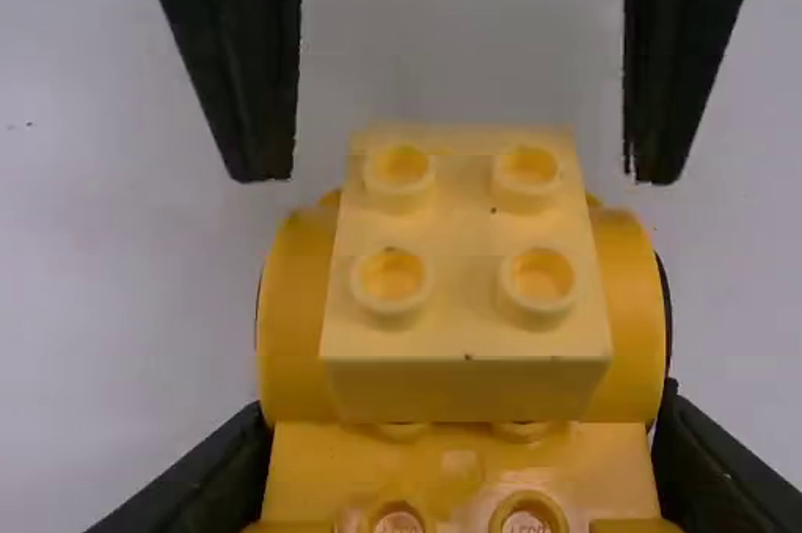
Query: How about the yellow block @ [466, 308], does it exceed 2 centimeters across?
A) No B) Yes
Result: B
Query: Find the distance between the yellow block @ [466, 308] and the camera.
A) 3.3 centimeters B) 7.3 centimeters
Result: B
